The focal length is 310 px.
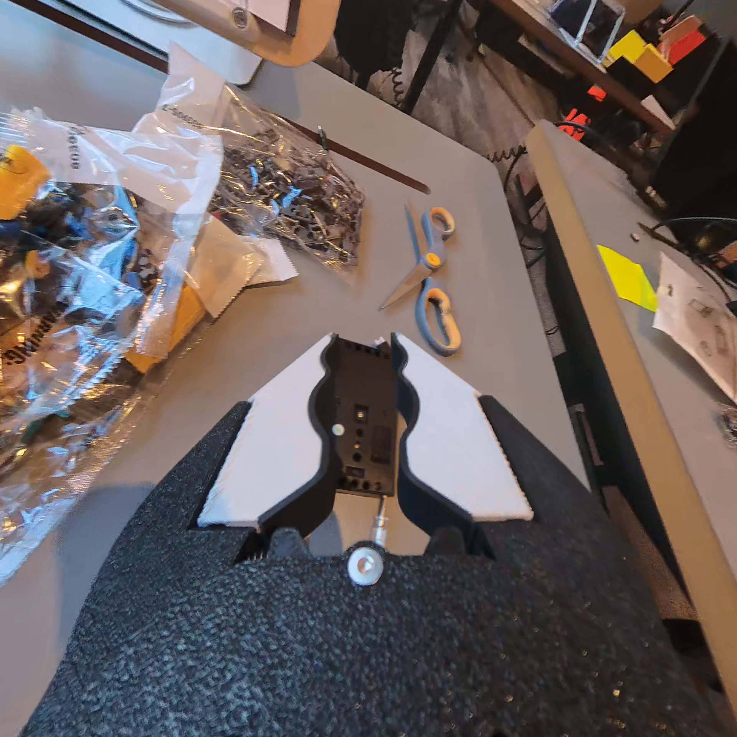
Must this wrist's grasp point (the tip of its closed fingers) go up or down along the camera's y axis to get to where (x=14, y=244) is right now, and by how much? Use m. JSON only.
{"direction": "up", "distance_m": 0.042}

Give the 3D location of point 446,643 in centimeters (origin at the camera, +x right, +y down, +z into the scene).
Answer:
(1.1, 3.9, 4.3)

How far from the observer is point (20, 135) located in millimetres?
145

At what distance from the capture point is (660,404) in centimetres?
27.0

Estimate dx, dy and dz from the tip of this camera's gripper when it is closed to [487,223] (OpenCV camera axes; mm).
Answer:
(172, -195, 292)

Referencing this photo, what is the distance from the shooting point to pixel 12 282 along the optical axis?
13.9 centimetres

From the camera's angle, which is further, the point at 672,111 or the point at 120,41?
the point at 672,111

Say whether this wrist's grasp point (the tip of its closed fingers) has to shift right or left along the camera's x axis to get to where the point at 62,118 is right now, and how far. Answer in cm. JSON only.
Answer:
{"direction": "left", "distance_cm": 23.2}

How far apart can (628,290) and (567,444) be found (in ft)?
0.605

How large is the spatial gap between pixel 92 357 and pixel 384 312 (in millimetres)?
211

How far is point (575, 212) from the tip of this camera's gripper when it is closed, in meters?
0.388

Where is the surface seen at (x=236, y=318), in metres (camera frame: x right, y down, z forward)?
(-0.098, -0.037, 0.229)

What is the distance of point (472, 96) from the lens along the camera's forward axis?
251.6 cm

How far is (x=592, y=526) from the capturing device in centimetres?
6.2

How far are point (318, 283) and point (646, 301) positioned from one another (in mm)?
365

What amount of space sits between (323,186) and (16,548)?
1.014ft

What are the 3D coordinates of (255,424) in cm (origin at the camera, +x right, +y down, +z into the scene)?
(-3.1, 1.5, 8.5)

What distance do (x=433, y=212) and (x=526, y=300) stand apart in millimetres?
162

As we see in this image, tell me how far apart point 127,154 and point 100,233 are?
48 millimetres

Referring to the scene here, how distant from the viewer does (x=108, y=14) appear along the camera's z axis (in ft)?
0.964

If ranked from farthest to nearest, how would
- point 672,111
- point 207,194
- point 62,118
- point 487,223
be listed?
point 672,111 > point 487,223 > point 62,118 > point 207,194

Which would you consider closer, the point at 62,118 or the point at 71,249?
the point at 71,249

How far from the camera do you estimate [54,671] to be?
0.428 ft

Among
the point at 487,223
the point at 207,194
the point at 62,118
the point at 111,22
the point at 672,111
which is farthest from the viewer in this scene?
the point at 672,111

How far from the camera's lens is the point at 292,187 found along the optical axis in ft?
0.860

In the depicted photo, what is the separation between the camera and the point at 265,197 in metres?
0.256
